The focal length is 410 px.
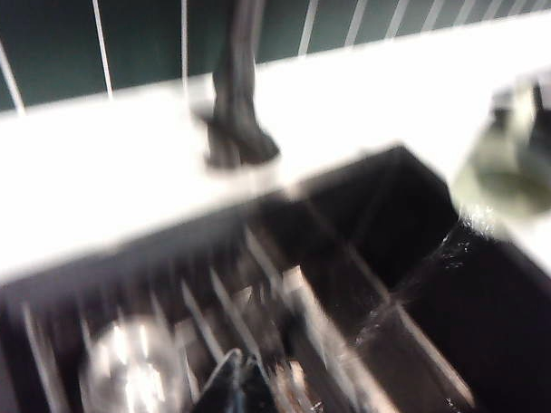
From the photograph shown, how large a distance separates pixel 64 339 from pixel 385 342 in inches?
15.52

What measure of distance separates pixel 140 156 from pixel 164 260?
126 mm

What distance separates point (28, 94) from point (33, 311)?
18.8 centimetres

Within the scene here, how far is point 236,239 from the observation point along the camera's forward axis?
41.3cm

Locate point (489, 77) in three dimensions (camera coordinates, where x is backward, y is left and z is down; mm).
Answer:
(-683, -358, -216)

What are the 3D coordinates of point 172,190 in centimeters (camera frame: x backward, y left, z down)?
(-41.4, 10.3, -1.6)

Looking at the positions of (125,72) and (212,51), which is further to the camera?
(212,51)

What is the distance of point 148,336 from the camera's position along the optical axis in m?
0.370

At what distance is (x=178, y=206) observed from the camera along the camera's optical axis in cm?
40.2

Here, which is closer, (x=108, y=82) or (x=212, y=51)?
(x=108, y=82)

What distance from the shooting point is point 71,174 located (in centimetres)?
40.6

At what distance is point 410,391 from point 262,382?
1.687ft

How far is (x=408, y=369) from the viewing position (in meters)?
0.542

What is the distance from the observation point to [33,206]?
37.6 cm

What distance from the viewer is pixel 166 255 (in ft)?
1.216

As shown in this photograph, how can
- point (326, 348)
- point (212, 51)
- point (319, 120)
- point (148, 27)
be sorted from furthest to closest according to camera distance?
point (319, 120)
point (212, 51)
point (148, 27)
point (326, 348)

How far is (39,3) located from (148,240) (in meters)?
0.207

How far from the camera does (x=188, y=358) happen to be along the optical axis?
0.381m

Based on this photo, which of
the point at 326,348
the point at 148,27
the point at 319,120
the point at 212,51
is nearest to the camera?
the point at 326,348

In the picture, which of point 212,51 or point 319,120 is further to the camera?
point 319,120

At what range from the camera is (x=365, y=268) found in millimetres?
634

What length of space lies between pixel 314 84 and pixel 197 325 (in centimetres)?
34.4

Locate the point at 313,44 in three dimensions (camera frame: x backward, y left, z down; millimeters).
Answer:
(-512, -47, -202)
